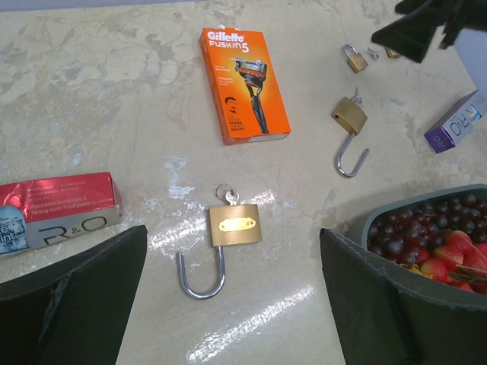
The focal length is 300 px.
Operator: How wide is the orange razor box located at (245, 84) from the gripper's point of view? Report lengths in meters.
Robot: Roughly 0.105 m.
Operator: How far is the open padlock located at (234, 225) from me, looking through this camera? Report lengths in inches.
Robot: Roughly 14.9 in.
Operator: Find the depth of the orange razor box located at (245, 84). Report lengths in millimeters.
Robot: Roughly 434 mm.
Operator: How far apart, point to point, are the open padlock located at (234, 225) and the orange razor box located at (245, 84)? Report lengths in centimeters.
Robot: Roughly 20.6 cm.
